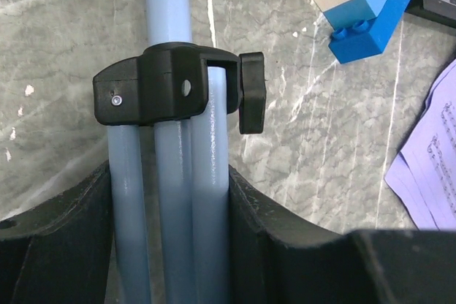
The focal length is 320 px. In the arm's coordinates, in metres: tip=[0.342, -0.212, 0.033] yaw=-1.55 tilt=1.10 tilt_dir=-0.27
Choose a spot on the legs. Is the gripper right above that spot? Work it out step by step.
Legs: pixel (168, 194)
Spot straight below the gripper: (158, 168)
Gap right in the picture ~ -0.016 m, after correcting for the viewing angle (in raw pixels, the point is right of the landing spot)
Gap up in the picture ~ -0.011 m
Picture right, in the arm's axes = (cos(yaw), sin(yaw)) = (cos(-1.55), sin(-1.55)) = (0.021, -1.000)
Picture up, in the arm's axes = (-sin(yaw), cos(yaw)) = (1.000, 0.021)
Move = gap right * picture right + gap up * picture up = -0.016 * (0.021, -1.000) + (-0.011) * (1.000, 0.021) = (-0.011, 0.016) m
Target = tip + move = (0.342, -0.212) + (-0.011, 0.016) = (0.331, -0.196) m
Distance to move = sqrt((-0.011)**2 + 0.016**2) = 0.019 m
Lined up (within 0.02 m)? 0.019 < 0.02, so yes
